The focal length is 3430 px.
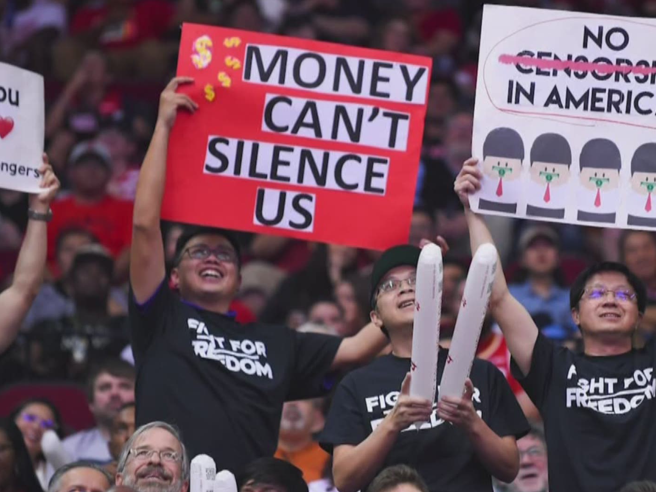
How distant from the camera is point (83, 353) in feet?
67.0

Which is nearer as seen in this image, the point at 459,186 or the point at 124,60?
the point at 459,186

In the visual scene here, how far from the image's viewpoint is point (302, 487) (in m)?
14.3

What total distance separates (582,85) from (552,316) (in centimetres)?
576

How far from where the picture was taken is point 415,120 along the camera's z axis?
16.2 metres

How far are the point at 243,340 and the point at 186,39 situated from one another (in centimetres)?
164

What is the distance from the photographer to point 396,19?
91.9 ft

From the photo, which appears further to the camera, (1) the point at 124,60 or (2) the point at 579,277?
(1) the point at 124,60

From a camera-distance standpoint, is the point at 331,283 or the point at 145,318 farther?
the point at 331,283

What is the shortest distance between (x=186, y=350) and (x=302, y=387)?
0.76 meters

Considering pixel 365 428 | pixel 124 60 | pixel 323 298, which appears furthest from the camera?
pixel 124 60

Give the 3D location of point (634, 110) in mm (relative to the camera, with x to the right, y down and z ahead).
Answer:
(1343, -592, 15020)

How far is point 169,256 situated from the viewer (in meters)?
22.1

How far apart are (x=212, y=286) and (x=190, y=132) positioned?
819 mm

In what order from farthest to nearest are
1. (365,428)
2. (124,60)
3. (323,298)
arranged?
(124,60)
(323,298)
(365,428)

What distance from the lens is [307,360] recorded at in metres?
15.7

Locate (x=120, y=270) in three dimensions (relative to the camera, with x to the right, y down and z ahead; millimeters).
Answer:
(-1380, 166, 22831)

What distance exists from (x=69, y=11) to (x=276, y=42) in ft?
42.3

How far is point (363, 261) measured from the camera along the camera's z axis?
22.8 meters

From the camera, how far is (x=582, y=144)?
1493 centimetres

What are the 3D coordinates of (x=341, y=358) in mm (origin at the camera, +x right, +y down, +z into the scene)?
(62, 520, 15805)

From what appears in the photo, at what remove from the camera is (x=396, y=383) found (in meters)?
14.2

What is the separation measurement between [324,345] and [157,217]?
3.56 feet
